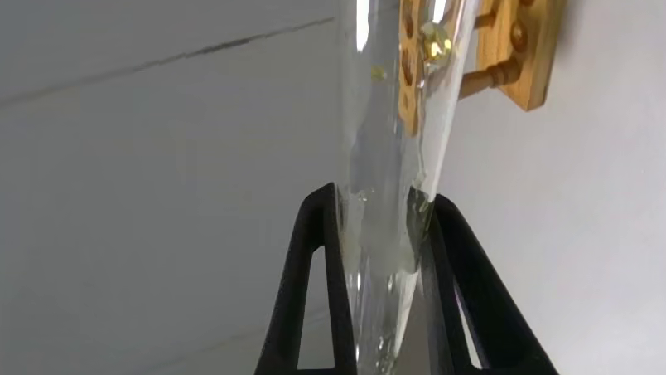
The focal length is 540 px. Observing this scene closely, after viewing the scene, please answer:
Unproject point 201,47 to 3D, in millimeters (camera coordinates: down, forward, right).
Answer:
(-124, 488, -117)

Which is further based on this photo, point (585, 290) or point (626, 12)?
point (585, 290)

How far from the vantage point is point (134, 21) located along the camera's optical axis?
1.495 ft

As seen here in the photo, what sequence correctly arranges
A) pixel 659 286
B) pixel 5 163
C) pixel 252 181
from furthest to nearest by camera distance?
pixel 252 181 → pixel 5 163 → pixel 659 286

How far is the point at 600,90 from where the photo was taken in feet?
0.969

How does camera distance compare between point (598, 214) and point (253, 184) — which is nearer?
point (598, 214)

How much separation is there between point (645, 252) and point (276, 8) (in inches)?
14.14

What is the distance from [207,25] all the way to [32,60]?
0.474 feet

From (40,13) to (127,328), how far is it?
375 mm

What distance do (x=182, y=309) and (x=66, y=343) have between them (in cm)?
13.6

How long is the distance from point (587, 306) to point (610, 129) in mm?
133

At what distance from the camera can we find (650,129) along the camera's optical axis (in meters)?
0.268

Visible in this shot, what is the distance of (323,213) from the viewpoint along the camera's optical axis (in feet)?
0.396

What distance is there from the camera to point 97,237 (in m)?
0.558

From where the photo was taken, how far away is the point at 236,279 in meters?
0.669

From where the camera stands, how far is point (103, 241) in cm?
56.4

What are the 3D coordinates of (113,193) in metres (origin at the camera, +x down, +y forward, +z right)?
(0.007, 0.538, -0.220)

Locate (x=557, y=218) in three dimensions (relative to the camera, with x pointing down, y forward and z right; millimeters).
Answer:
(22, 368, 156)

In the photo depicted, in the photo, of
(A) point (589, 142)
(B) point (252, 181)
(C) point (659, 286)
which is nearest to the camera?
(C) point (659, 286)

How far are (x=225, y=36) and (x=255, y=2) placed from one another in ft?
0.133

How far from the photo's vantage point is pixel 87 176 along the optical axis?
0.517 m

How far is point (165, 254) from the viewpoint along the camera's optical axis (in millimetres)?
603
